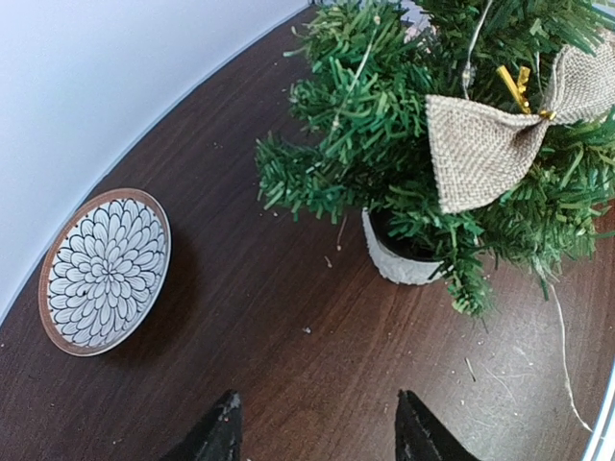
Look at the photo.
Q: Should I advise someone starting from the tree at (384,125) to search to the left in the image for the burlap bow at (480,144)?
A: No.
Q: Suppose each object is pasted where the other one was. Is the tree at (384,125) now to the left or right of the burlap bow at (480,144)?
A: Right.
